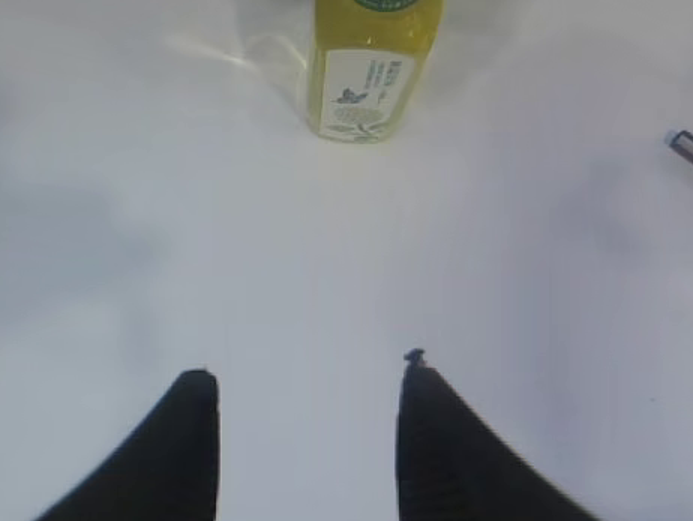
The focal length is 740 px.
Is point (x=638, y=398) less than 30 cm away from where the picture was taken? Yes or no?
No.
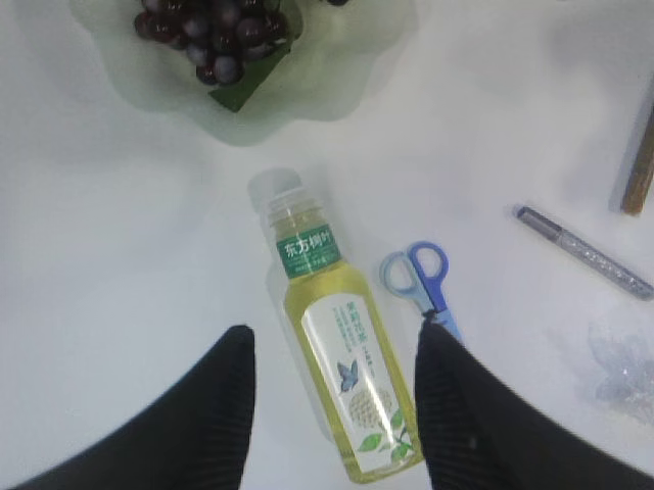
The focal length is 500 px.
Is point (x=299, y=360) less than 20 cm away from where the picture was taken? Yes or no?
No.
